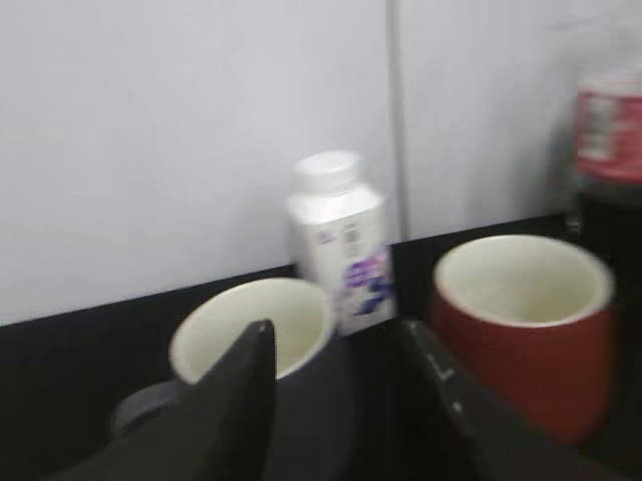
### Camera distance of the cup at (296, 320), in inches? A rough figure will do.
10 in

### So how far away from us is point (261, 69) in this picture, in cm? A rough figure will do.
36 cm

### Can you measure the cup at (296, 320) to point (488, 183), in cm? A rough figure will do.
26 cm

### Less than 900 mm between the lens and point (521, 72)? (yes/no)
Yes

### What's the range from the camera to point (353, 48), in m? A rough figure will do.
0.36 m

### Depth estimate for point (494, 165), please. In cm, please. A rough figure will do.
42 cm

